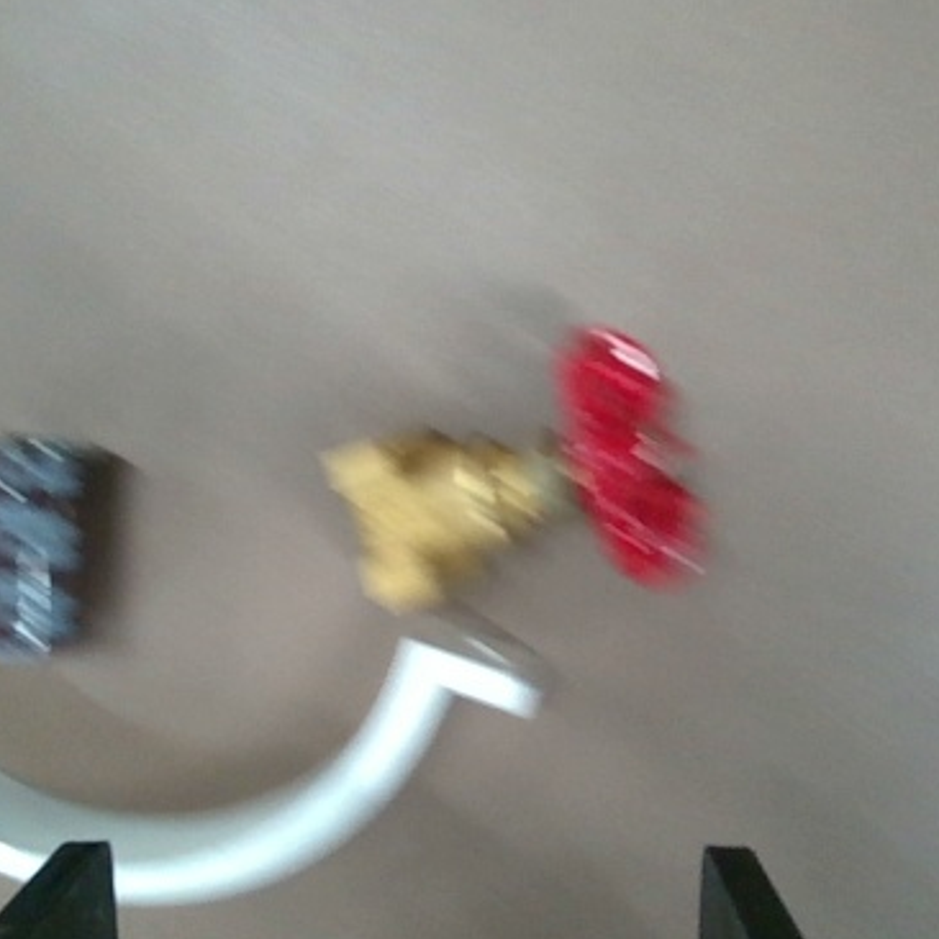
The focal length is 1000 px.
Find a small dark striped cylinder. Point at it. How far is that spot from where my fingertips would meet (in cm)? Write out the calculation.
Where the fingertips would meet: pixel (407, 899), depth ~ 16.4 cm
Small dark striped cylinder: pixel (26, 540), depth ~ 21.9 cm
Ahead = object depth - fingertip depth = 21.9 - 16.4 = 5.5 cm
Right of the fingertips ~ -8.8 cm
Down from the fingertips ~ -5.9 cm
Total distance = sqrt(ahead**2 + right**2 + down**2) = sqrt(5.5**2 + (-8.8)**2 + (-5.9)**2) = 11.9 cm
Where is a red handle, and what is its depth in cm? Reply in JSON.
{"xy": [624, 455], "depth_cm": 18.8}
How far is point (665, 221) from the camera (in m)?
0.22
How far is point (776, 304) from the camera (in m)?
0.22
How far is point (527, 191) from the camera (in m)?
0.22
